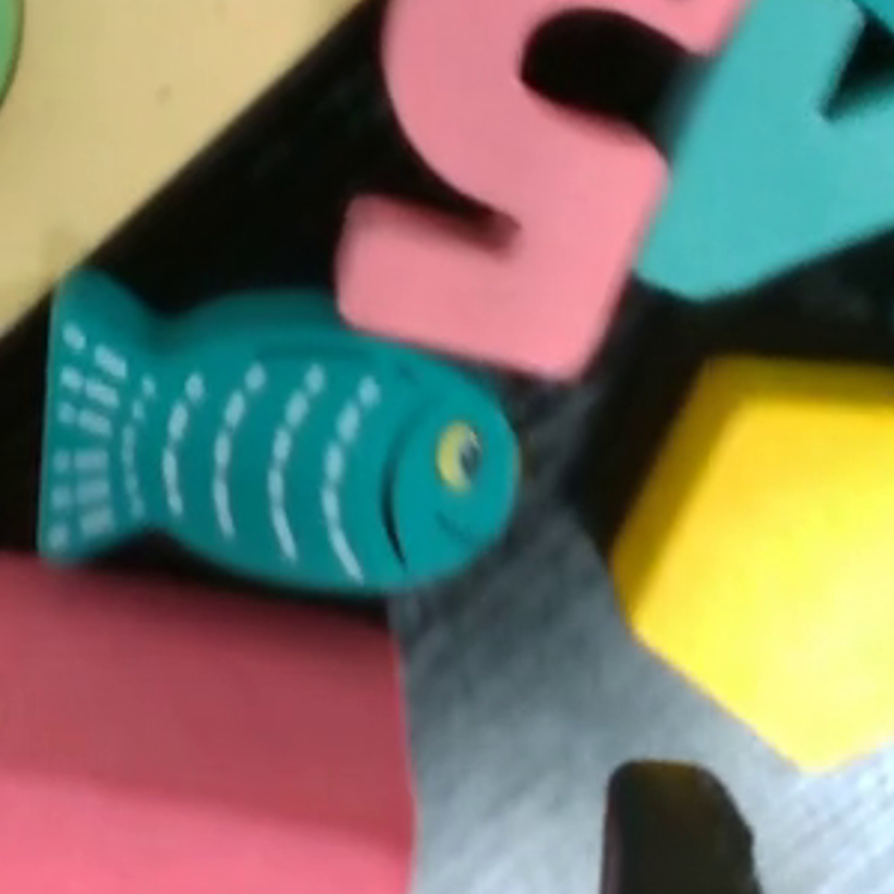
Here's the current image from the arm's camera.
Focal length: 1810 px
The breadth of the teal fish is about 2.4 centimetres.
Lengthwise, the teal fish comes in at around 3.9 centimetres.
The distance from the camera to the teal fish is 14.8 centimetres.
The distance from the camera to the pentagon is 15.3 centimetres.
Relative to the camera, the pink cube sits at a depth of 13.4 centimetres.
